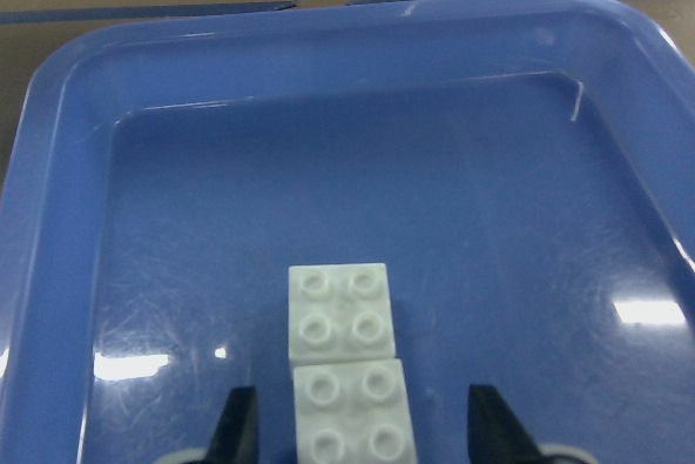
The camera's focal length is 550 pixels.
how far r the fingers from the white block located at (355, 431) 8mm
